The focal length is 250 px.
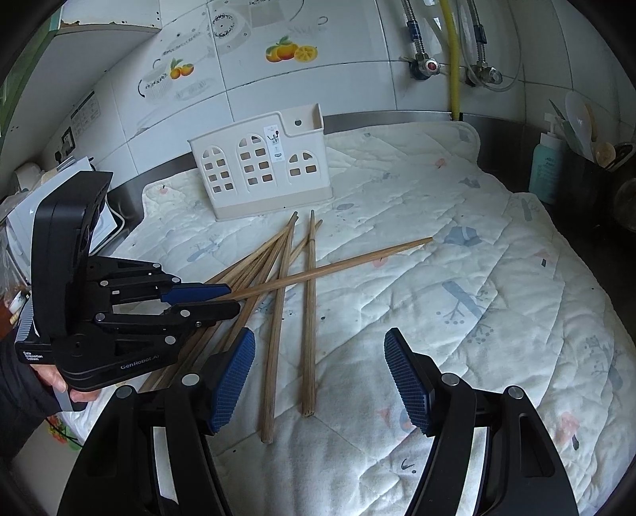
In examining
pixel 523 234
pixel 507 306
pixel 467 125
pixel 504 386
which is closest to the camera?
pixel 504 386

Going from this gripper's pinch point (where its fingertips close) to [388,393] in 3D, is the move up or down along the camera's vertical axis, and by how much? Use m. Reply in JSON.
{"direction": "down", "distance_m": 0.036}

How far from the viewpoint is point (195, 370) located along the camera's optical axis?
0.160m

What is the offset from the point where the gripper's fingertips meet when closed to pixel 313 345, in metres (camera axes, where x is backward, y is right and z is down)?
(-0.031, -0.003, 0.015)

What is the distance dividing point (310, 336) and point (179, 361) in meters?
0.111

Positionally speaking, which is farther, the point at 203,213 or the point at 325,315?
the point at 203,213

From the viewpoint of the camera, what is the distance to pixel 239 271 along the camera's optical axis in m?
0.241

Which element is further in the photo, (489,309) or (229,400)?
(489,309)

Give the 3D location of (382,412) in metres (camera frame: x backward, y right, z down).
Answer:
(-0.118, 0.037, 0.080)

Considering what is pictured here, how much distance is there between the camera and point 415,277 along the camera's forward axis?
0.637 feet

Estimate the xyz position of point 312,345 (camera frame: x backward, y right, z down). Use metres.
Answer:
(-0.160, -0.003, 0.051)

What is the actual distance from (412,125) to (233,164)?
0.327 metres

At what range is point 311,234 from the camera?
0.265 meters

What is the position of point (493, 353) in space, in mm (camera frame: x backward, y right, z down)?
(-125, 117, 55)

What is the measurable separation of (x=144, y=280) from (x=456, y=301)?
24.4 cm

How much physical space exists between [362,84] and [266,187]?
11.35 inches

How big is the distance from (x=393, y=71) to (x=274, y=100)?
24.3 cm

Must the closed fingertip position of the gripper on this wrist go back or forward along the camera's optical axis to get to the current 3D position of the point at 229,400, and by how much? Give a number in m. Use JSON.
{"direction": "back", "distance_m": 0.051}

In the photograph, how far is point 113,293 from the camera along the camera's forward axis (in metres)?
0.137

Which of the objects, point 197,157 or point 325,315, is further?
point 197,157

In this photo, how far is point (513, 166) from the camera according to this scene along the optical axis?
1.246 feet

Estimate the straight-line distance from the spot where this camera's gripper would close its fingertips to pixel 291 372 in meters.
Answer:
0.042

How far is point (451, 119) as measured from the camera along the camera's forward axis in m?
0.357

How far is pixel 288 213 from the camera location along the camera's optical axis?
0.334m

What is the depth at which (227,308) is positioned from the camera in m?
0.183

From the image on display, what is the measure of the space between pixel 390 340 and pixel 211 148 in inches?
12.97

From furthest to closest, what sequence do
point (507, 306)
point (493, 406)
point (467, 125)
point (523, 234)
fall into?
1. point (467, 125)
2. point (523, 234)
3. point (507, 306)
4. point (493, 406)
